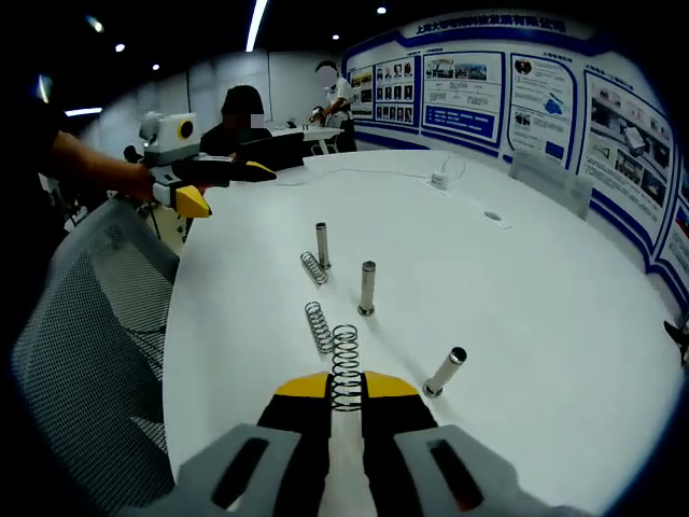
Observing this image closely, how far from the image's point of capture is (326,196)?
470 mm

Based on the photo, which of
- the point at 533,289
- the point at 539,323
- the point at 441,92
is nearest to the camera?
the point at 539,323

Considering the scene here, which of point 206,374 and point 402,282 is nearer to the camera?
point 206,374

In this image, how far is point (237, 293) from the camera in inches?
9.61

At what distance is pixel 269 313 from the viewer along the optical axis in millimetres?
221

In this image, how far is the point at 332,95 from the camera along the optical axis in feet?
7.237

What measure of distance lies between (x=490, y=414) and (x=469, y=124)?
8.624 feet

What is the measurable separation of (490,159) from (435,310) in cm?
236.6

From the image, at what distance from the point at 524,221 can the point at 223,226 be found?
25.84 inches

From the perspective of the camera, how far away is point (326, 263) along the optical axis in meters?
0.276

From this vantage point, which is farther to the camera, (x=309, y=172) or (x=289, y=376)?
(x=309, y=172)

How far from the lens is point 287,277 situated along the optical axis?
0.875 feet

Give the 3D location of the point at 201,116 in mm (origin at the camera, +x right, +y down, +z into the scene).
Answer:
(-2812, -2874, 2948)

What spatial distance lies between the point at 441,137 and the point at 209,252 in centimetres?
283.2

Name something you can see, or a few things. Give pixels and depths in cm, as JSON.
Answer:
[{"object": "spring", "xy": [345, 365], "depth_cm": 17.9}]

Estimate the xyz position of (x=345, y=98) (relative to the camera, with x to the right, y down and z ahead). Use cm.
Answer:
(-3.9, -193.5, 209.0)

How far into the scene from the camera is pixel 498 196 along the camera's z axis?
1.739 ft

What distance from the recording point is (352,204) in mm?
434
